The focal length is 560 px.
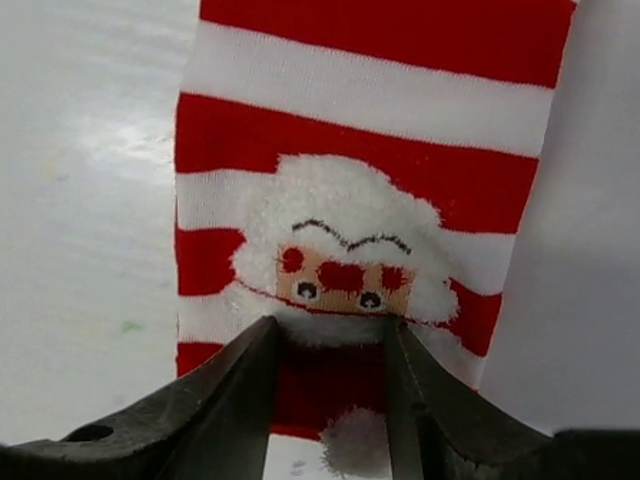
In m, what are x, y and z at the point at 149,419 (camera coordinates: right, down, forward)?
(-0.025, 0.027, 0.083)

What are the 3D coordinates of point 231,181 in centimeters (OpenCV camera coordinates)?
(-2.2, -1.4, 14.0)

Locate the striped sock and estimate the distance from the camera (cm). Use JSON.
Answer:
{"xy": [374, 138], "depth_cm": 13.0}

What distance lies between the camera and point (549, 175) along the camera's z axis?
5.09 inches

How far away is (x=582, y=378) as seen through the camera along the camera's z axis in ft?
0.47

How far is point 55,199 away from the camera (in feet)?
0.55

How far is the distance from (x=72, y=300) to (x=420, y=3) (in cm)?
13.5

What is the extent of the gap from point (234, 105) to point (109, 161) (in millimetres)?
47

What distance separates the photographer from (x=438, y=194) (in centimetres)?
13.1

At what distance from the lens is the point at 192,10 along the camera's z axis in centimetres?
13.8

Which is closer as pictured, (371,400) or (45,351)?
(371,400)

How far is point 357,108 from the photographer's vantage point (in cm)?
12.9

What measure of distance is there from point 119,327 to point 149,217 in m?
0.04

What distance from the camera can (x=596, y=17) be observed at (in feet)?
0.38

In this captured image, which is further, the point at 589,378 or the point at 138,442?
the point at 589,378

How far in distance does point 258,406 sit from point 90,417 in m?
0.10

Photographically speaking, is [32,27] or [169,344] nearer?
[32,27]

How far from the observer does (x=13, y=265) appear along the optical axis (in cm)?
18.1
